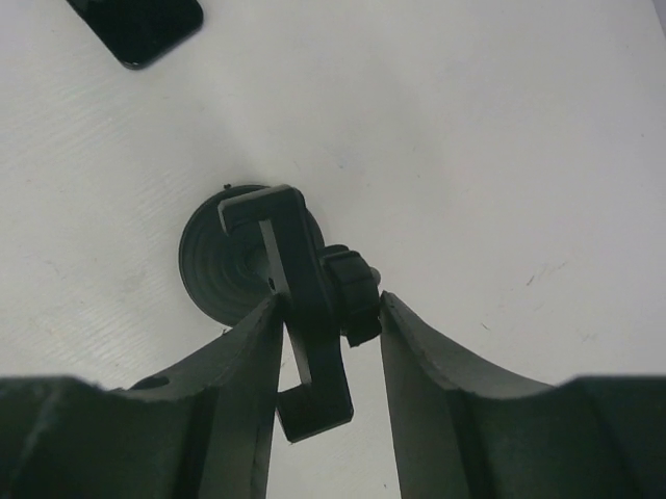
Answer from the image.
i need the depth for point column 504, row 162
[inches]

Seen from the camera, point column 504, row 162 lies at a depth of 15in.

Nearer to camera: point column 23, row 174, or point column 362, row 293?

Of point column 23, row 174 and point column 362, row 293, the one in front from the camera's view is point column 362, row 293.

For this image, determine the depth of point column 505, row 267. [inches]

The camera depth at point column 505, row 267 is 16in.

